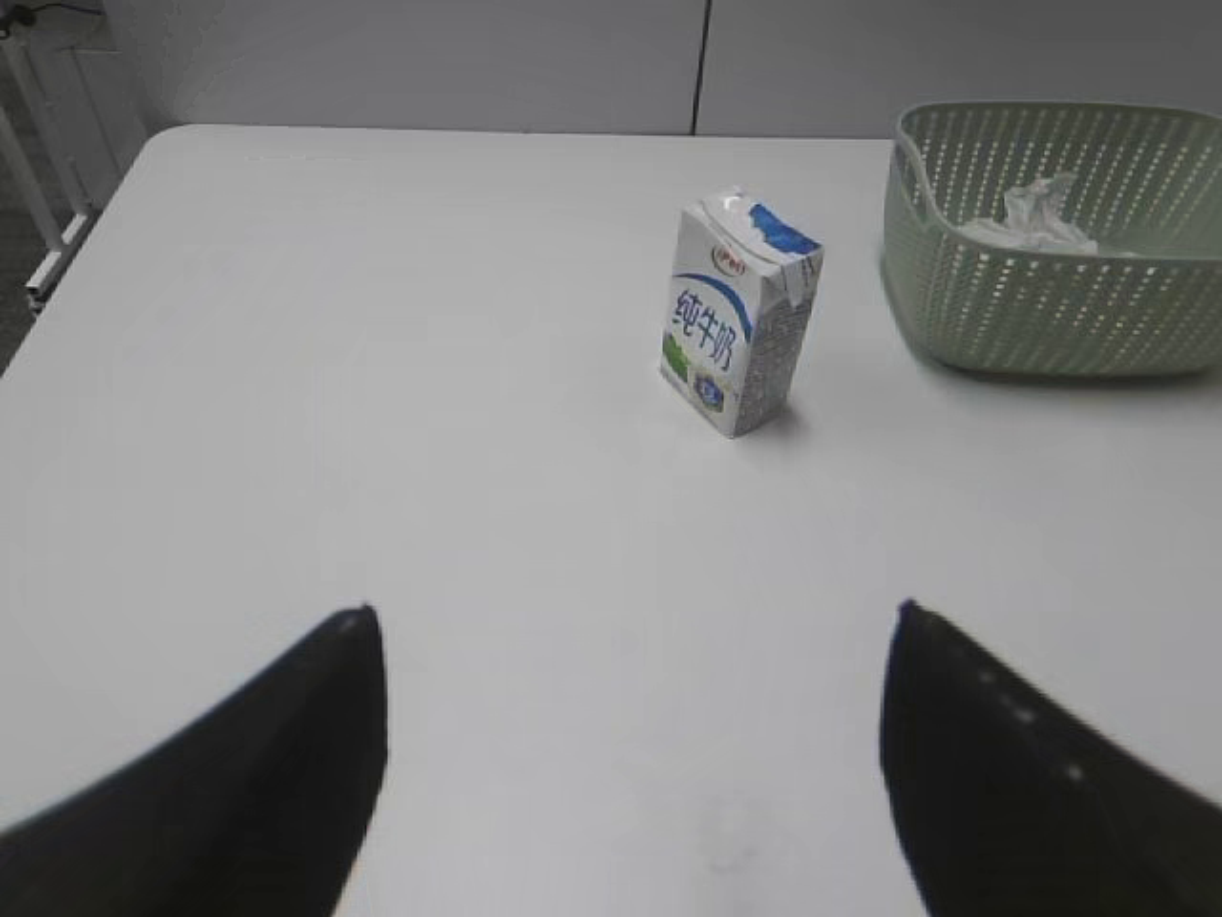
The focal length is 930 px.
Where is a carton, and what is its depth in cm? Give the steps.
Location: (743, 318)
Opposite edges: (714, 424), (758, 201)
Span in the image = sqrt((758 - 714)**2 + (424 - 201)**2) = 227 px
Real span ~ 11.5 cm
Distance from the camera = focal length * real span / span in the image = 930 * 11.5 / 227 = 47.1 cm
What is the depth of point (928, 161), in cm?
58.0
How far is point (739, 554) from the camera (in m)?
0.43
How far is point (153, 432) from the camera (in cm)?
46.8
